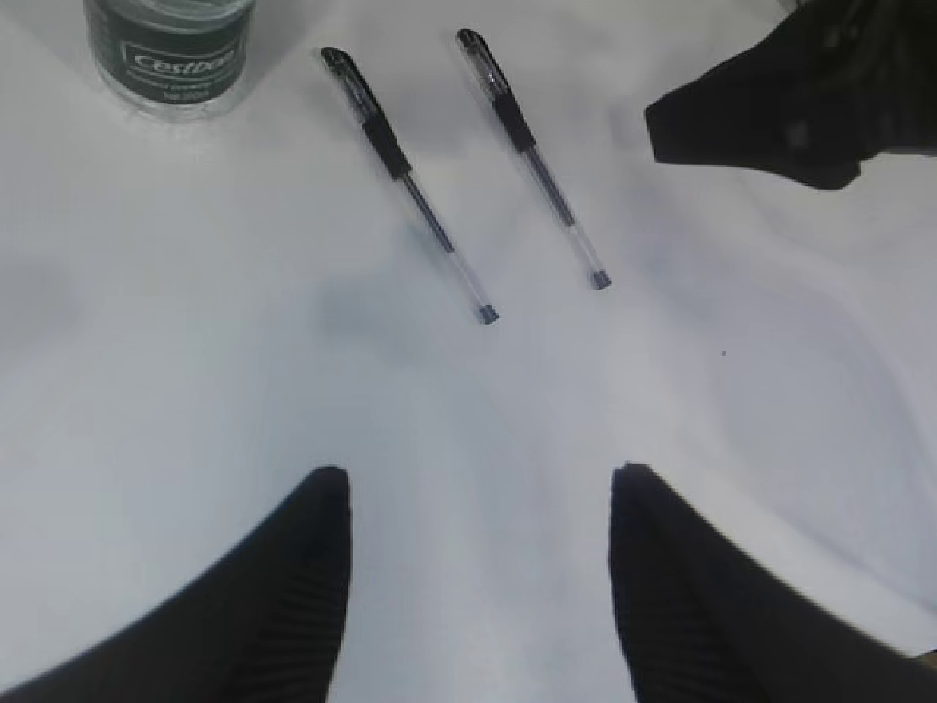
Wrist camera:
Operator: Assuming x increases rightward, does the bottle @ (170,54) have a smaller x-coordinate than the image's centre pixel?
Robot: Yes
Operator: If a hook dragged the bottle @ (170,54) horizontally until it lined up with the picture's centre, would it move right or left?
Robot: Right
